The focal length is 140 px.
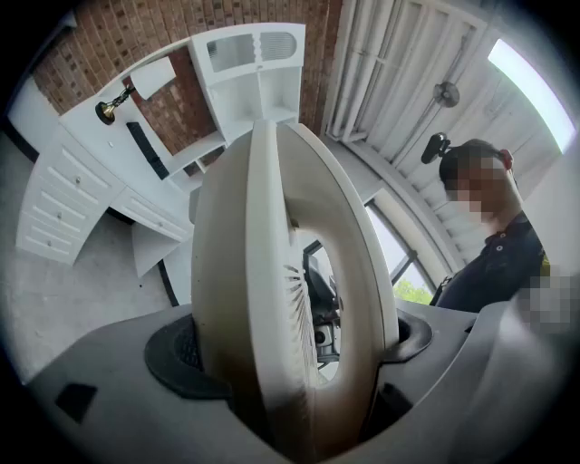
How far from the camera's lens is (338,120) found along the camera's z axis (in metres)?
1.272

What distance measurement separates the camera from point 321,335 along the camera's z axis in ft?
0.548

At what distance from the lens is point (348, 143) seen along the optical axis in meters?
1.603

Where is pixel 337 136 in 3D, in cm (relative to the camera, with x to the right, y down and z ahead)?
(54.7, -120.5, 147.8)

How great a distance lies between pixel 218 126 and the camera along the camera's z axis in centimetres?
76.6

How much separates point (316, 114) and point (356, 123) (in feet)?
1.824

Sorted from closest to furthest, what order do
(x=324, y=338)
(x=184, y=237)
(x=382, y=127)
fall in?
(x=324, y=338), (x=184, y=237), (x=382, y=127)

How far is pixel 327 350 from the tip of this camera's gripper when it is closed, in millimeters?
138

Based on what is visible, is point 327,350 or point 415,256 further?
point 415,256

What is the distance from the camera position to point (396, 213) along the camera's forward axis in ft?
4.955

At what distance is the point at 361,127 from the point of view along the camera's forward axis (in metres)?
1.472

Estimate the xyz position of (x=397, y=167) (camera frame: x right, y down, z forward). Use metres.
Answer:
(1.310, -0.826, 1.404)

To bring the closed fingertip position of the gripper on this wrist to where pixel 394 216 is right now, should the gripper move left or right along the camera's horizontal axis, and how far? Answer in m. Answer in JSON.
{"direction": "right", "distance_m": 1.311}

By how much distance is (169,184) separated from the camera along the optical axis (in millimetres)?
758

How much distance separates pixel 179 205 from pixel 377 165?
6.766 feet

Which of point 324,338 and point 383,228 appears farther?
point 383,228

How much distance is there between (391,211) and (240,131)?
6.175 ft

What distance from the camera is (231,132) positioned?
86.1cm

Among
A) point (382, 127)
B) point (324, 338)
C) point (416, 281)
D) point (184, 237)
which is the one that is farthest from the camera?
point (416, 281)

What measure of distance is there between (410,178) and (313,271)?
197.0cm

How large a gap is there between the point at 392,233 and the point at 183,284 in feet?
8.406

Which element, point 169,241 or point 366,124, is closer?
point 169,241

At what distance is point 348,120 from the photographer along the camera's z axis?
1.183 meters

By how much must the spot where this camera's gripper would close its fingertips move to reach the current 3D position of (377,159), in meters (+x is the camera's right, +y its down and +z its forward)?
(1.058, -0.990, 1.367)

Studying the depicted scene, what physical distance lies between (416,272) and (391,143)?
1719mm

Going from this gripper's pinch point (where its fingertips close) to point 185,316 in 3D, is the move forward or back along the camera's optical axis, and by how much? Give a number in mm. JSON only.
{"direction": "back", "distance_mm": 51}

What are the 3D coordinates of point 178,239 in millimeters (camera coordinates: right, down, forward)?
(-848, 55, 832)
